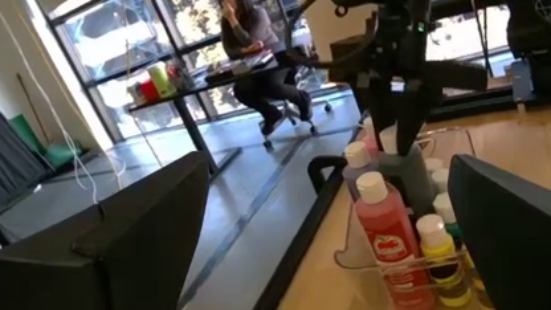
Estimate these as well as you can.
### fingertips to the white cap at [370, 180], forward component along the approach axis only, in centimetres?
28.7cm.

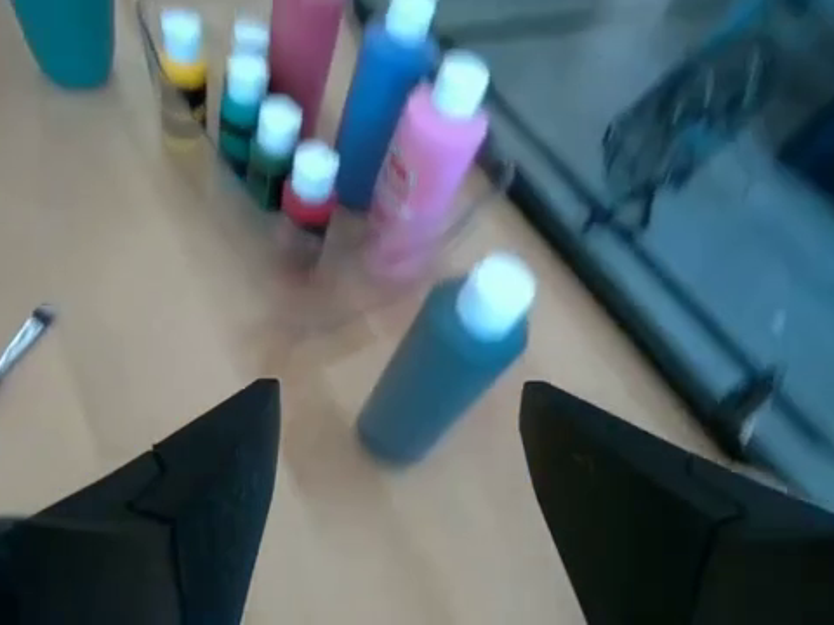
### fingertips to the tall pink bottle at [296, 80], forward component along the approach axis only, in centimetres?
36.1cm.

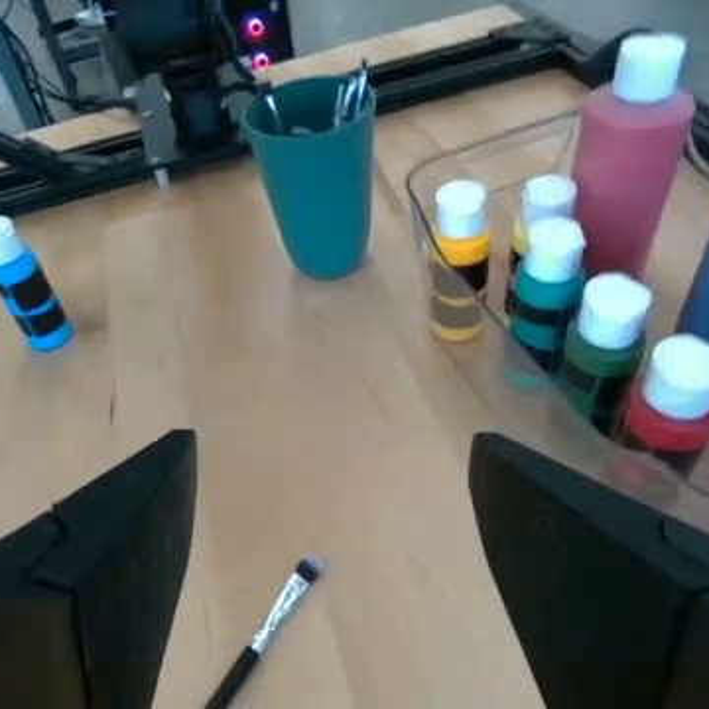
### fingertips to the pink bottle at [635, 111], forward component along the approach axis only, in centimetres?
23.2cm.

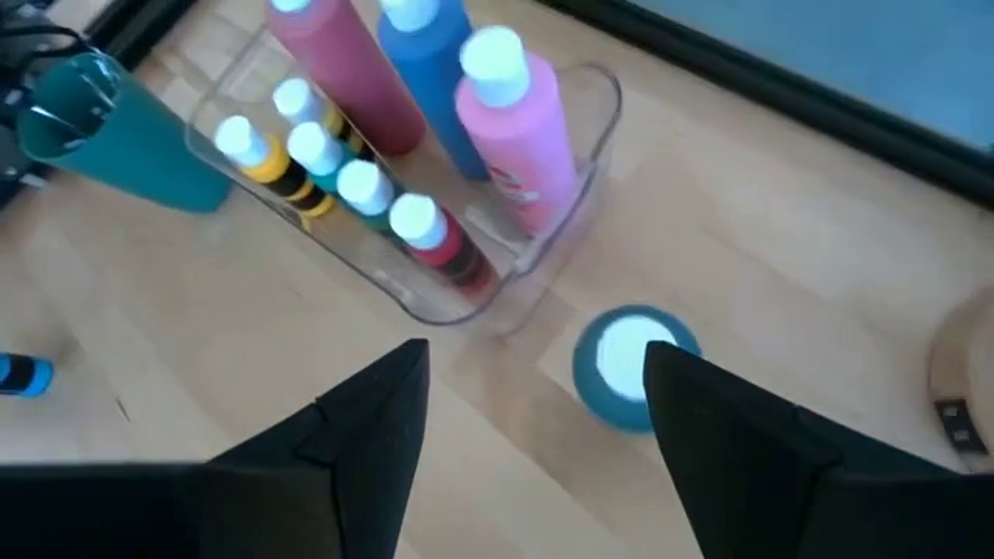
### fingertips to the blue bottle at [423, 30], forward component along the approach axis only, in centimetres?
18.8cm.

